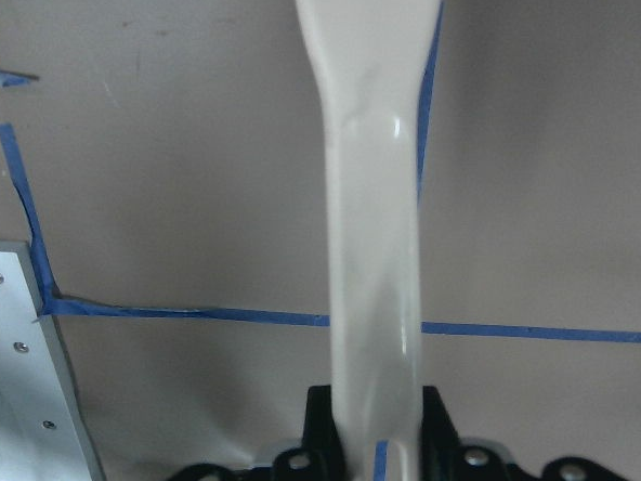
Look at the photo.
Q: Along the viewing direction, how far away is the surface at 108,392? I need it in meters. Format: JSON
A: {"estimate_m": 0.399}
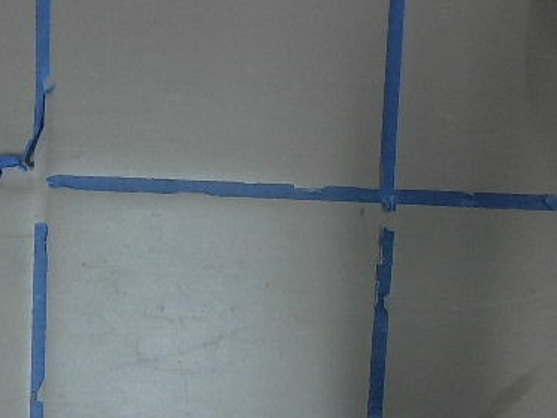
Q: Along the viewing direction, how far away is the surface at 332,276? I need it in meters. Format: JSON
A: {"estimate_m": 0.477}
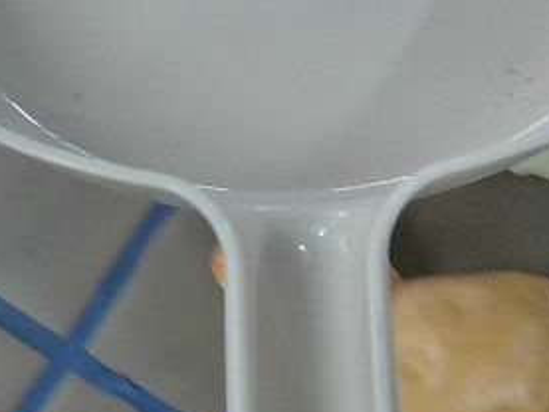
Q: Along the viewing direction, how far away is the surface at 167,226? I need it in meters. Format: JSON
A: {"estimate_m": 0.363}
